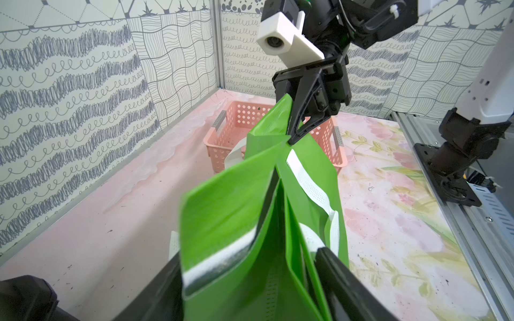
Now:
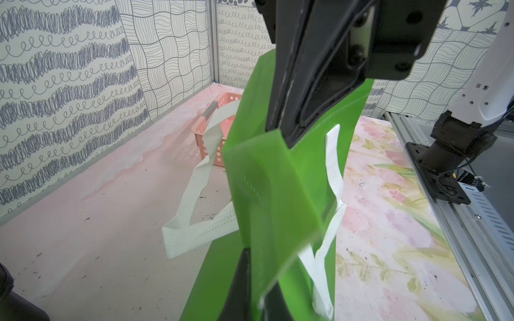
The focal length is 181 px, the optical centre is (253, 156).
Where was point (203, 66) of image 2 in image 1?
[209, 73]
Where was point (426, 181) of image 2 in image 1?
[435, 183]
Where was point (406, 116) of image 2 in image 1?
[414, 116]
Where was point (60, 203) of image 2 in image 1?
[84, 217]
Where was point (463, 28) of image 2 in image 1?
[470, 26]
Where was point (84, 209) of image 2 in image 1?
[107, 222]
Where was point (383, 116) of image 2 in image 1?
[390, 116]
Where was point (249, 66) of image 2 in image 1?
[254, 71]
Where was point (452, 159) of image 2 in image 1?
[461, 159]
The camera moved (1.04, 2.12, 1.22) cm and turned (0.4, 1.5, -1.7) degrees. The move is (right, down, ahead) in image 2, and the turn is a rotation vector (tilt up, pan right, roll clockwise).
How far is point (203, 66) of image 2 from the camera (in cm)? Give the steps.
Match in image 1: (209, 73)
Lens distortion: small, but non-square pixels can throw off triangulation
Depth ≈ 75.0 cm
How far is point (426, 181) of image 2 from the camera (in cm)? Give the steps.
Match in image 1: (435, 183)
Lens distortion: small
Corrected for the turn = (435, 183) rotated by (-0.4, -1.5, 1.7) degrees = (425, 189)
Shift in y = 189 - 181 = 8 px, too small to triangulate
Depth ≈ 41.9 cm
